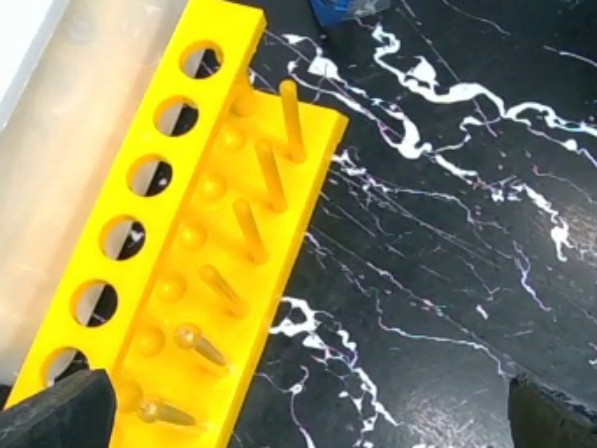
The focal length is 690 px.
Query: Checking: how far is the spot at pixel (241, 144) from the spot at pixel (257, 37), in cm?
Result: approx. 7.7cm
Query: How far from the camera would you say the spot at pixel (241, 144) is, in cm?
Result: approx. 40.8cm
Query: Depth estimate for the spot at pixel (355, 158), please. Give it in cm.
Result: approx. 41.1cm
Query: What's the camera's distance to the spot at pixel (260, 115), in cm?
Result: approx. 41.3cm
Query: How far is it from the spot at pixel (208, 246) over to the spot at pixel (316, 164), in cm?
Result: approx. 7.8cm
